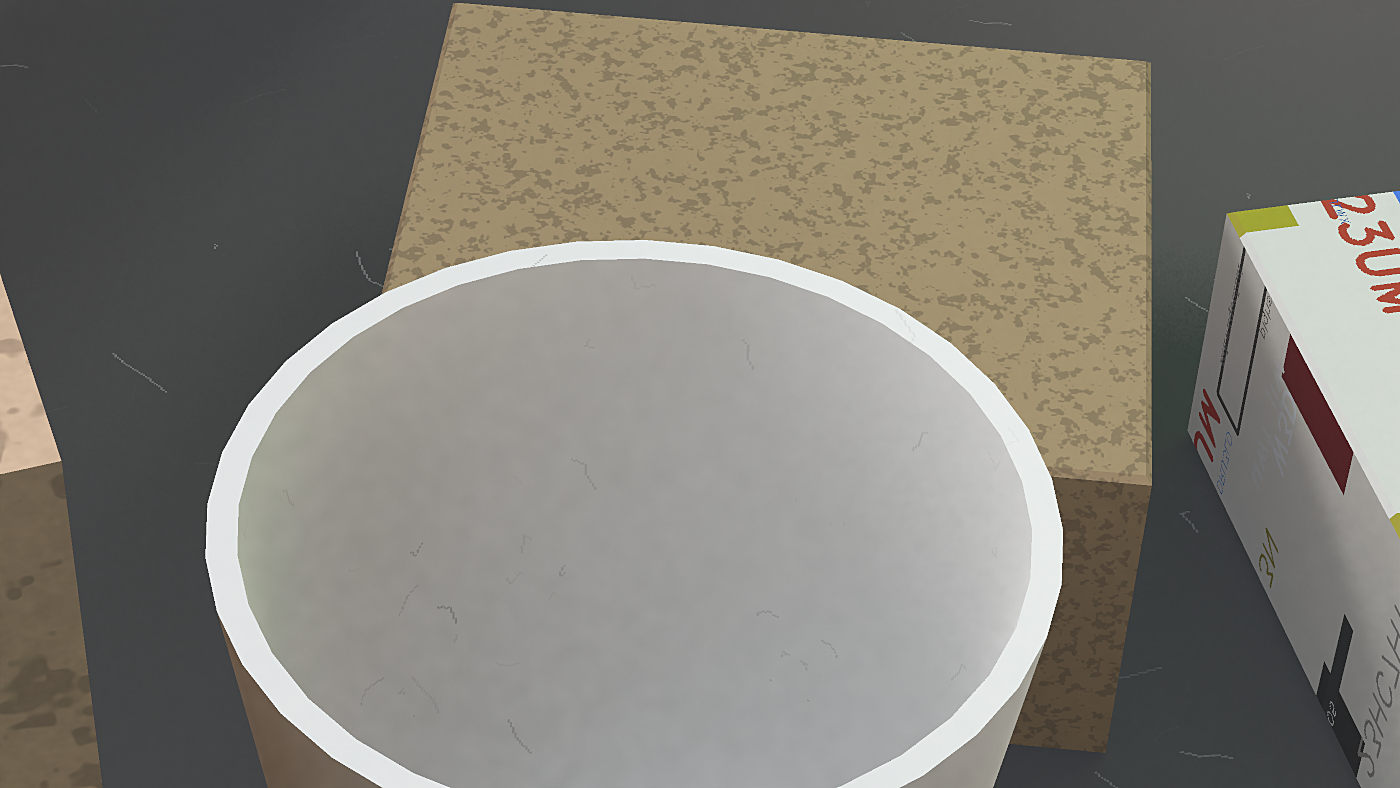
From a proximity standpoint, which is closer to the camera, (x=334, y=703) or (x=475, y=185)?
(x=334, y=703)

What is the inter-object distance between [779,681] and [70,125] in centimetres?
18.5

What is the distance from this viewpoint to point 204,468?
0.47 metres

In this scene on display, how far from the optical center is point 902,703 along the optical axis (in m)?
0.37

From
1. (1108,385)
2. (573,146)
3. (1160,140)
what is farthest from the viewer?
(1160,140)

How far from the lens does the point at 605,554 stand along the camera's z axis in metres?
0.39

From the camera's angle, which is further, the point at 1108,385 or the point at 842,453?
the point at 1108,385

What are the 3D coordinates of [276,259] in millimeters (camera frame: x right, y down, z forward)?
(-61, -20, 502)

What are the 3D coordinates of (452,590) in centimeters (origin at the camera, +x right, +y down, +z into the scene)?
(-2.7, 2.2, 38.0)

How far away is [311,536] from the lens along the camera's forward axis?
1.167ft

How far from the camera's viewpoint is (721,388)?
1.216 feet

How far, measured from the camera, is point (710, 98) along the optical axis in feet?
1.49

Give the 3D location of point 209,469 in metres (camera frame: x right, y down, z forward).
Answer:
(-0.067, 0.010, 0.470)

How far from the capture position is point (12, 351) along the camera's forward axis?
0.24 metres

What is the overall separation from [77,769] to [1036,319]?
200 mm

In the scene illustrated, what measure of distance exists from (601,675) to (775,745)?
0.84 inches

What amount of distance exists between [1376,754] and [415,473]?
0.13 m

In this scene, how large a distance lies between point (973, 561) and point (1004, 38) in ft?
0.68

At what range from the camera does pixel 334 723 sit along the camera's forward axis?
0.31 meters

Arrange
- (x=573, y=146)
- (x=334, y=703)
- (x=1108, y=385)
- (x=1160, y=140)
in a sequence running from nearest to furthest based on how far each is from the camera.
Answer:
(x=334, y=703)
(x=1108, y=385)
(x=573, y=146)
(x=1160, y=140)

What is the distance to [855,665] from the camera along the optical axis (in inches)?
14.95

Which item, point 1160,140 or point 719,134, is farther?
point 1160,140

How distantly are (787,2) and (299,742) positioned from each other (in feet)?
0.85
